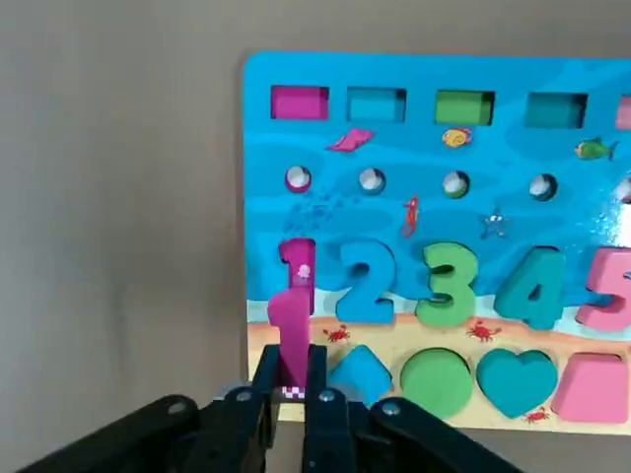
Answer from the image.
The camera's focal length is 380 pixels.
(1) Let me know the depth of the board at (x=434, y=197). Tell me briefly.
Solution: From the viewpoint of this photo, the board at (x=434, y=197) is 0.18 m away.
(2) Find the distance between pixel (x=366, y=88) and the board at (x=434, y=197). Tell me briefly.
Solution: From pixel (x=366, y=88) to the board at (x=434, y=197) it is 0.06 m.
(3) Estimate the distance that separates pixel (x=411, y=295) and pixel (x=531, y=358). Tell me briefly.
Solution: A straight line from pixel (x=411, y=295) to pixel (x=531, y=358) would be 0.07 m long.
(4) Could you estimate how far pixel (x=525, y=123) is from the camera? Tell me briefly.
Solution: From the lens, pixel (x=525, y=123) is about 0.17 m away.
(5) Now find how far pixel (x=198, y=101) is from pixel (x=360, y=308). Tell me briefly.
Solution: The vector from pixel (x=360, y=308) to pixel (x=198, y=101) has a length of 0.12 m.
